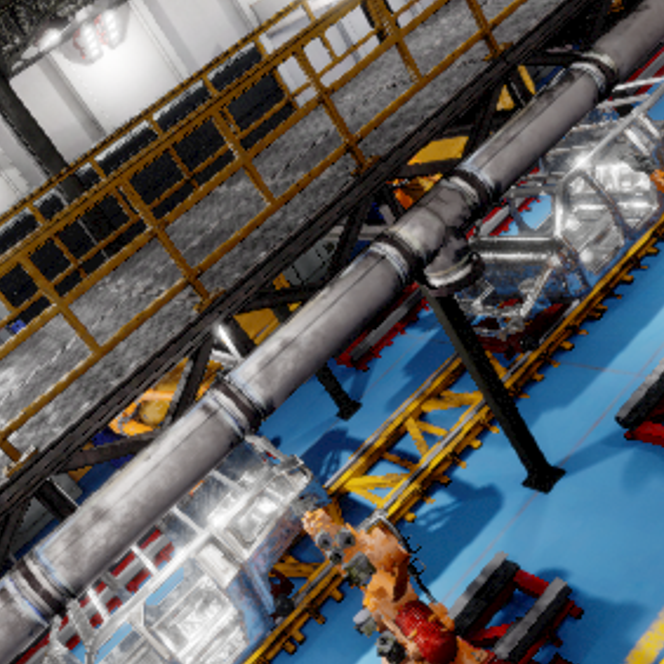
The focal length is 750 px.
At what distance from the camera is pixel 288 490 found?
836cm

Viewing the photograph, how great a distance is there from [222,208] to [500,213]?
270 inches

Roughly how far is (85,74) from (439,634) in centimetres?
2724

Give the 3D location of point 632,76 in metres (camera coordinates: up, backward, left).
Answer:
(5.40, -16.63, -6.19)

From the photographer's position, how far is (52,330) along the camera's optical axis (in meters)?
8.54

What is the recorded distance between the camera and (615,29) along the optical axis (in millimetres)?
8089

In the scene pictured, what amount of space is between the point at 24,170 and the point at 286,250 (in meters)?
24.1

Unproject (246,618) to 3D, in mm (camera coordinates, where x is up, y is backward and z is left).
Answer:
(-3084, -8105, 972)

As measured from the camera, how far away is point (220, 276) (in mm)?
6777

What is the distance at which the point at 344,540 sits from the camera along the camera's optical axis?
19.8 feet

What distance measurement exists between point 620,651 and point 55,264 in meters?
16.2

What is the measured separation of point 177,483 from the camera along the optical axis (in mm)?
5725

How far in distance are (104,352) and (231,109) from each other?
16.7m

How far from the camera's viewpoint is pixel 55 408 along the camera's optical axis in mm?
6253

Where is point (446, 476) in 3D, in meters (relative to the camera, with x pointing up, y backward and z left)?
(-1.80, -9.63, -1.36)

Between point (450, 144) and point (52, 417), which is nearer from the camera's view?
point (52, 417)

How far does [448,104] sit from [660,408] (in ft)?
13.3

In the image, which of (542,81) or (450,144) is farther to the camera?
(542,81)

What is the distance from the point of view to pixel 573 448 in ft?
29.6

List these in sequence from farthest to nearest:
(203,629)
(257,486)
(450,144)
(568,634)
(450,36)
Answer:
(450,144)
(450,36)
(203,629)
(257,486)
(568,634)

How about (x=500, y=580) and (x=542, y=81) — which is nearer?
(x=500, y=580)

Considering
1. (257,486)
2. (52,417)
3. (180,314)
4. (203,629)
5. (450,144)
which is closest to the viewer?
(52,417)

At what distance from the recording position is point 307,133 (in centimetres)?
974
